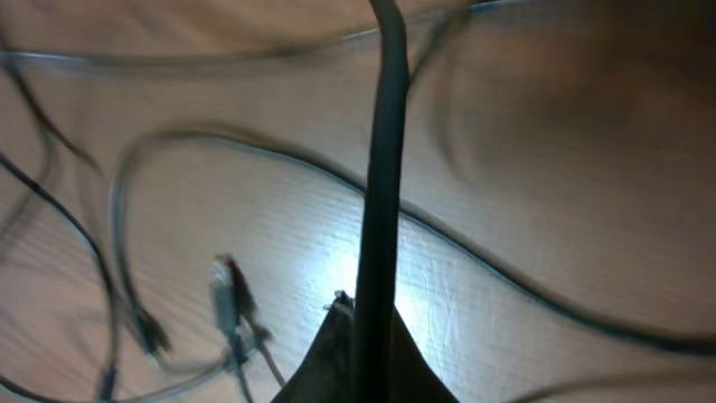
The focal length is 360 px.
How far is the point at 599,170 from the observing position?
0.472ft

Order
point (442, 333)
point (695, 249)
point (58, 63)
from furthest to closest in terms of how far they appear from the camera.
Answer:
1. point (58, 63)
2. point (442, 333)
3. point (695, 249)

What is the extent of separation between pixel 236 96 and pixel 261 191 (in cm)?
5.2

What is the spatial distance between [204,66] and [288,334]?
0.16 m

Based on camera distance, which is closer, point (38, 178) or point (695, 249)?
point (695, 249)

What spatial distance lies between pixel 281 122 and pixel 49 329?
0.875 ft

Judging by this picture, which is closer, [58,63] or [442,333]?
[442,333]

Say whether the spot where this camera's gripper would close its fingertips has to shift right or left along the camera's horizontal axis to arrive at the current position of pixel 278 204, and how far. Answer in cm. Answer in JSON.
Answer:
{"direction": "left", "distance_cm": 4.1}

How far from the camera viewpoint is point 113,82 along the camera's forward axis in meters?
0.22

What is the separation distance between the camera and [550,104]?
145mm

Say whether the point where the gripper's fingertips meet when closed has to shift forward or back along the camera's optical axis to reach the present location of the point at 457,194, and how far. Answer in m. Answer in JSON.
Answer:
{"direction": "forward", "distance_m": 0.069}

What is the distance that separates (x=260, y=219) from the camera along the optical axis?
200 mm

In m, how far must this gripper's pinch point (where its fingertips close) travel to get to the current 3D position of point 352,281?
0.09

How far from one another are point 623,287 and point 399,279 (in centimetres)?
9.4

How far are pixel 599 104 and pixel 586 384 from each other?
121mm

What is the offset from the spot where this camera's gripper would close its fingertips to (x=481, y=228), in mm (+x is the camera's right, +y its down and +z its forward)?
(57, -22, 68)

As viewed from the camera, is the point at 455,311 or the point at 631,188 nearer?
the point at 631,188

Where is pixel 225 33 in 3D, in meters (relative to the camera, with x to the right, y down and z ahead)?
(-0.067, -0.086, 0.187)

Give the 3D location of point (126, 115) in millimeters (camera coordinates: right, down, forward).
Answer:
(-138, -51, 219)

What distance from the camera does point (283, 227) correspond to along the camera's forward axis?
196 millimetres

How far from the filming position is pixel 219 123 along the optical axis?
0.20 metres

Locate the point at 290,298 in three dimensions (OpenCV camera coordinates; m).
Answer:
(-0.036, 0.055, 0.203)

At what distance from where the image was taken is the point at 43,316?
28.3 cm

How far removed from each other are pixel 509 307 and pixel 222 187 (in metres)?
0.16

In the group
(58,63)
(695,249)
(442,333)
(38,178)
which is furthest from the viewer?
(38,178)

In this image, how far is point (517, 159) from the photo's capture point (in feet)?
0.50

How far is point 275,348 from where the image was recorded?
0.21m
